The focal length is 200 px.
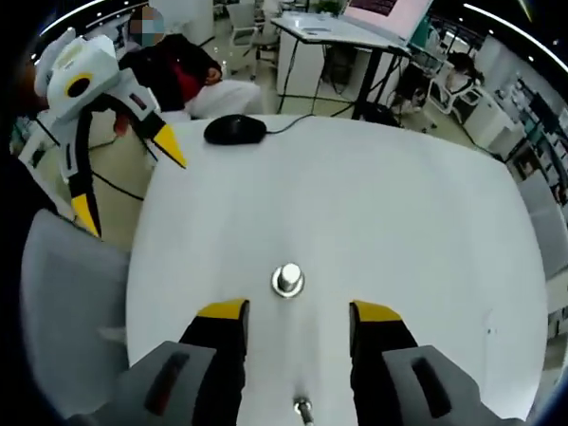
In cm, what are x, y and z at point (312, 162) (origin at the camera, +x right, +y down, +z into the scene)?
(4.6, -8.1, 31.5)

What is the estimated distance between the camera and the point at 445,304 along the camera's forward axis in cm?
20.6

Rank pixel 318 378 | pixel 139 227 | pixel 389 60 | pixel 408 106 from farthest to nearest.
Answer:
pixel 408 106 > pixel 389 60 > pixel 139 227 > pixel 318 378

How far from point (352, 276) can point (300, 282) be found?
2.63 inches

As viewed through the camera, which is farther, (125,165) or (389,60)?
(389,60)

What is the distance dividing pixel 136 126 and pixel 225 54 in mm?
2851

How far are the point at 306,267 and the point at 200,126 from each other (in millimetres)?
332

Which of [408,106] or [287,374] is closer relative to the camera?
[287,374]

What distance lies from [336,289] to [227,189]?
0.664ft

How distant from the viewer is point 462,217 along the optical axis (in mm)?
282

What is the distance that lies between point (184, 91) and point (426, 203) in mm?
1064

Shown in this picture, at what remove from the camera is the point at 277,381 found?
0.17 m

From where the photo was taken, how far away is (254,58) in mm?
2012

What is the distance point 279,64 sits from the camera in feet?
4.82

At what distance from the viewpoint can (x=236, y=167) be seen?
30.5 cm

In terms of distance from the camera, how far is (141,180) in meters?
1.02

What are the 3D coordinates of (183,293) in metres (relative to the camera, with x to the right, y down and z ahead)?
(-0.124, 0.098, 0.211)

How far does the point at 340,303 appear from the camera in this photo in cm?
21.5

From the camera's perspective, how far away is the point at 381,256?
24.4cm

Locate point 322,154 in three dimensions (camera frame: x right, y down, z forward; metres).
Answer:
(0.065, -0.100, 0.326)

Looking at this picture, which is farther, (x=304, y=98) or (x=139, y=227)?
(x=304, y=98)

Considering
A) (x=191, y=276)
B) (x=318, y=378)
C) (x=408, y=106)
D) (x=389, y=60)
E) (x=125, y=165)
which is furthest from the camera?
(x=408, y=106)

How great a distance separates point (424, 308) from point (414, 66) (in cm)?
206.9
